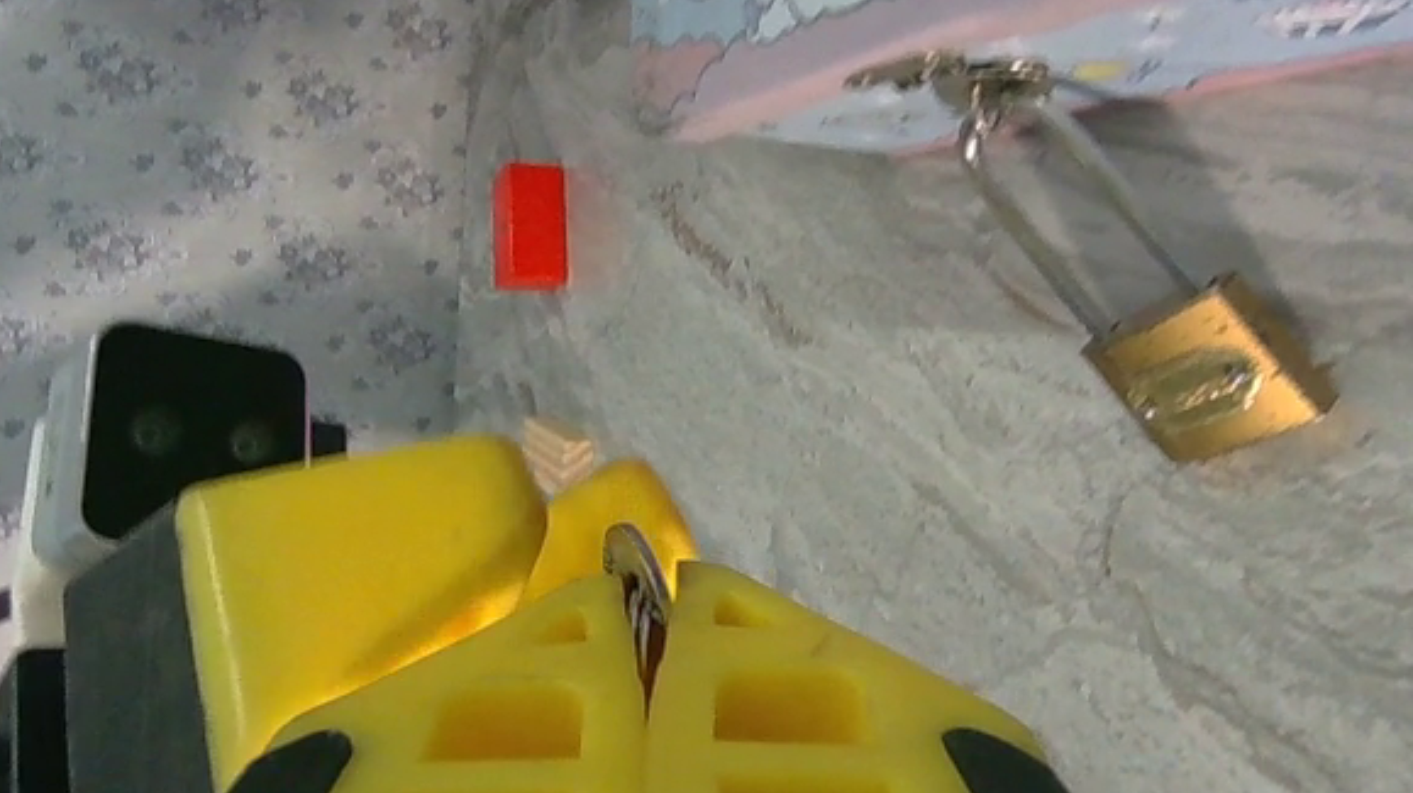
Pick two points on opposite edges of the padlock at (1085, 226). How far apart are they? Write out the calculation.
Real size ≈ 7.4 cm
Endpoints: (972, 94), (1267, 438)
Size in the image = √((1267 - 972)² + (438 - 94)²) = 453 px
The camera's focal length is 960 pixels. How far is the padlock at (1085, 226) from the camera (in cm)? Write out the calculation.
Distance from the camera = focal length × real size / size in the image = 960 × 7.4 / 453 = 15.7 cm
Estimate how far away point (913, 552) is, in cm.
24.3
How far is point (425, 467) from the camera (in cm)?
10.6
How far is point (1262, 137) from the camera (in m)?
0.167
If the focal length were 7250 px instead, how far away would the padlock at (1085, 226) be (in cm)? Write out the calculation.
Distance from the camera = focal length × real size / size in the image = 7250 × 7.4 / 453 = 118.4 cm
